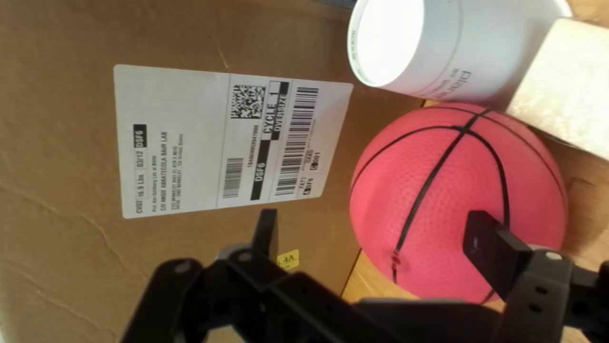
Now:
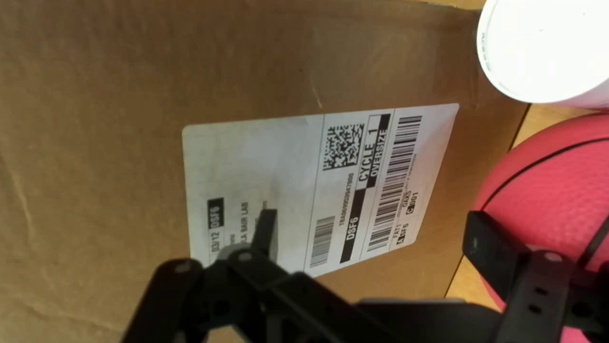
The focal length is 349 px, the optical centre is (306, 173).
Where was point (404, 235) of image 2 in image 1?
[310, 187]
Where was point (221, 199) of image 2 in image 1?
[144, 125]
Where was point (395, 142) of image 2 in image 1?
[294, 106]
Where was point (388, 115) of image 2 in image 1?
[287, 83]
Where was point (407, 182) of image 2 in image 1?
[308, 142]
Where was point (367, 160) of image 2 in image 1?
[270, 116]
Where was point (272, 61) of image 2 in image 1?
[186, 26]
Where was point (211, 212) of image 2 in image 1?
[136, 134]
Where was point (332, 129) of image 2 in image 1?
[237, 86]
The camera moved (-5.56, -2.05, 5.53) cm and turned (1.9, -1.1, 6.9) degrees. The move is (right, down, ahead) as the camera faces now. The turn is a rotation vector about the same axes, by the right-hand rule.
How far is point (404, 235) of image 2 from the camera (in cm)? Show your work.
Same point in image 1: (310, 187)
Lens distortion: small
With the camera's turn undone = (310, 187) rotated by (-1.9, 1.1, -6.9) degrees = (319, 198)
Parallax in x = 319 - 404 = -85 px
Pixels from centre = 319 - 306 = 13 px
Depth = (focal length · move right - pixels from centre · move ahead) / parallax = (349 · (-5.56) - 13 · 5.53) / (-85) = (-1940.44 - 71.89) / (-85) = -2012.33 / (-85) = 23.7 cm
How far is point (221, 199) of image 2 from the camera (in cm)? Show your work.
Same point in image 1: (144, 125)
Lens distortion: small
With the camera's turn undone = (144, 125) rotated by (-1.9, 1.1, -6.9) degrees = (149, 156)
Parallax in x = 149 - 221 = -72 px
Pixels from centre = 149 - 306 = -157 px
Depth = (focal length · move right - pixels from centre · move ahead) / parallax = (349 · (-5.56) - (-157) · 5.53) / (-72) = (-1940.44 - (-868.21)) / (-72) = -1072.23 / (-72) = 14.9 cm
